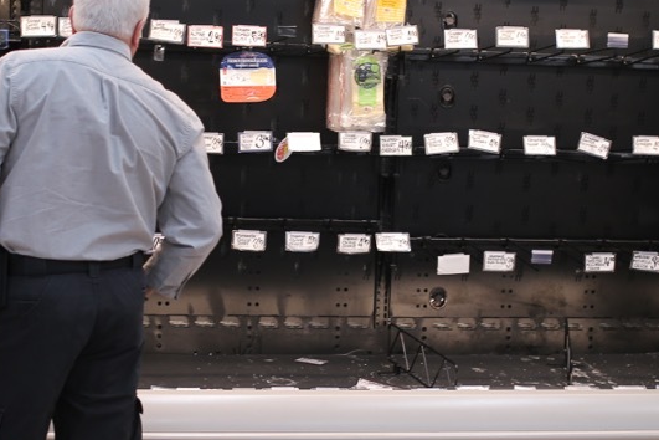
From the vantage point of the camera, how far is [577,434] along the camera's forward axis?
135 inches

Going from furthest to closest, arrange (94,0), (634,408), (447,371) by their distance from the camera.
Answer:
(447,371) > (634,408) > (94,0)

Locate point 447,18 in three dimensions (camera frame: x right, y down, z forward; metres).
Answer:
(0.48, -0.82, 4.41)

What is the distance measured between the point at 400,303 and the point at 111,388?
1908mm

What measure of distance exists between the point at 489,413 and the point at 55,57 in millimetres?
1705

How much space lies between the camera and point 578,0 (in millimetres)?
4532

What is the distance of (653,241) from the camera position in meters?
4.56

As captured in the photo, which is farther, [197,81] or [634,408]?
[197,81]

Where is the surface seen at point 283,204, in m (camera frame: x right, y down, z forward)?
(-0.19, -0.06, 4.38)

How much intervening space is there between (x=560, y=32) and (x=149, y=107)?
2.00 meters

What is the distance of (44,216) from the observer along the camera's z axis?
8.58 ft

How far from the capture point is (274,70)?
13.9 ft

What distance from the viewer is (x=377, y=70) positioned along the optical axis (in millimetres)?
4110

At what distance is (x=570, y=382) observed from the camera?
4.00m

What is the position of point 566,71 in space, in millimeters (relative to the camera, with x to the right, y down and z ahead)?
(976, -613, 4517)

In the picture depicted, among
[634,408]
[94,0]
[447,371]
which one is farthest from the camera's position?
[447,371]

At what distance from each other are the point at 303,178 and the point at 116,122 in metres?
1.76

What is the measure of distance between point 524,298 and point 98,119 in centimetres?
243

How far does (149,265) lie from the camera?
2941 millimetres

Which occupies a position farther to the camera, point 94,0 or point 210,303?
point 210,303

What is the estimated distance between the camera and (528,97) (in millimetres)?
4504

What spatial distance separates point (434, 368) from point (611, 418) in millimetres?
869
